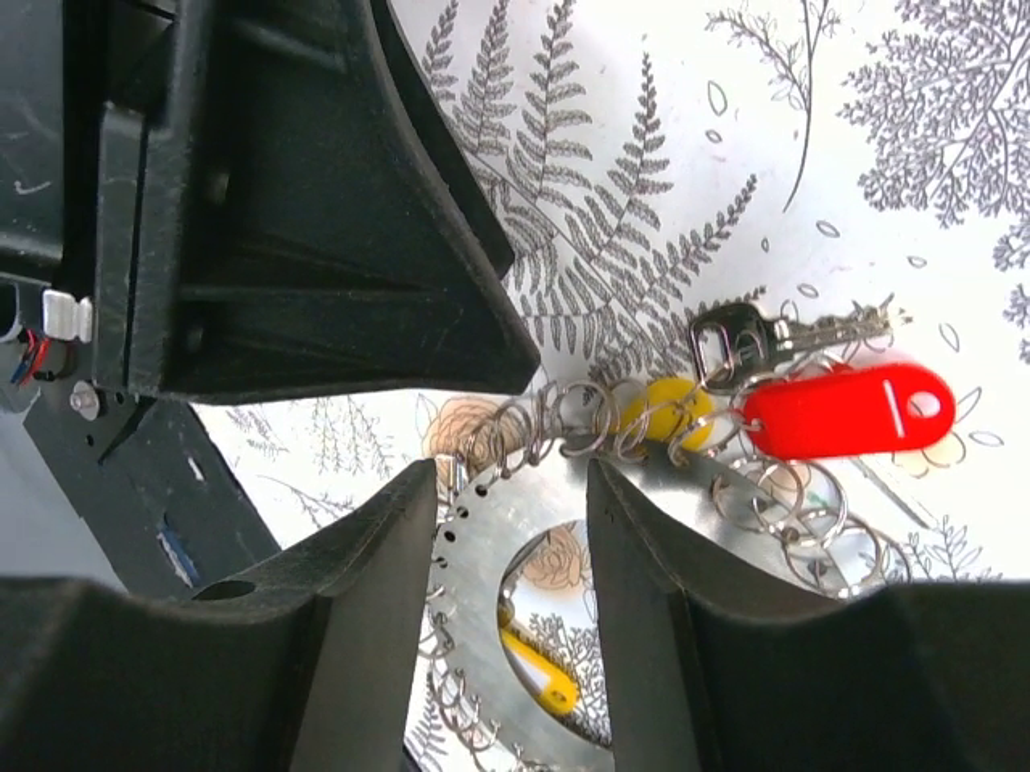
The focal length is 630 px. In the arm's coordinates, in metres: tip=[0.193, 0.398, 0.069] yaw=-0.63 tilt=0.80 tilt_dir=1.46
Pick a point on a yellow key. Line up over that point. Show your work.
Yellow key: pixel (667, 422)
Spot straight below the gripper: (589, 425)
Gap right in the picture ≈ 0.024 m
Gap up in the picture ≈ 0.004 m
Picture right, in the arm's axes = (cos(yaw), sin(yaw)) = (cos(-0.63), sin(-0.63)) = (0.808, -0.589)
Picture up, in the arm's axes = (-sin(yaw), cos(yaw)) = (0.589, 0.808)
Move = gap right * picture right + gap up * picture up = 0.024 * (0.808, -0.589) + 0.004 * (0.589, 0.808) = (0.022, -0.011) m
New position = tip + move = (0.193, 0.398) + (0.022, -0.011) = (0.215, 0.387) m
Distance to move = sqrt(0.022^2 + (-0.011)^2) = 0.025 m
Lined up to begin with (within 0.02 m)? 0.025 >= 0.02, so no
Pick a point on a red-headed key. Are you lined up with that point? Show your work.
Red-headed key: pixel (889, 409)
Spot straight below the gripper: (589, 425)
Gap right in the picture ≈ 0.078 m
Gap up in the picture ≈ 0.016 m
Picture right, in the arm's axes = (cos(yaw), sin(yaw)) = (cos(-0.63), sin(-0.63)) = (0.808, -0.589)
Picture up, in the arm's axes = (-sin(yaw), cos(yaw)) = (0.589, 0.808)
Move = gap right * picture right + gap up * picture up = 0.078 * (0.808, -0.589) + 0.016 * (0.589, 0.808) = (0.072, -0.033) m
New position = tip + move = (0.193, 0.398) + (0.072, -0.033) = (0.265, 0.365) m
Distance to move = sqrt(0.072^2 + (-0.033)^2) = 0.079 m
Lined up (within 0.02 m)? 0.079 >= 0.02, so no
